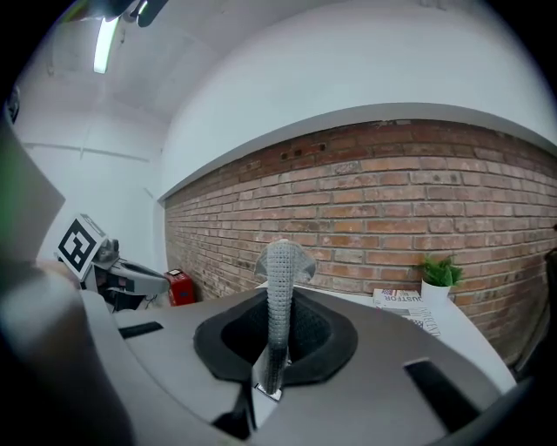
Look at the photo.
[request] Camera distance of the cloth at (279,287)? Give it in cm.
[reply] 8.4 cm from the camera.
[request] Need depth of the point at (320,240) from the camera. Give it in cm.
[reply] It's about 53.1 cm away.
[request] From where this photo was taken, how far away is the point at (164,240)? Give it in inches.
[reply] That's 73.0 in.
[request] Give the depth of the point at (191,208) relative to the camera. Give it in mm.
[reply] The camera is 1179 mm from the point at (191,208).
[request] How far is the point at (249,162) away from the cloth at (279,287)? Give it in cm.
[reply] They're about 80.9 cm apart.
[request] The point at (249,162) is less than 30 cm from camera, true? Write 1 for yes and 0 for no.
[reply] 0
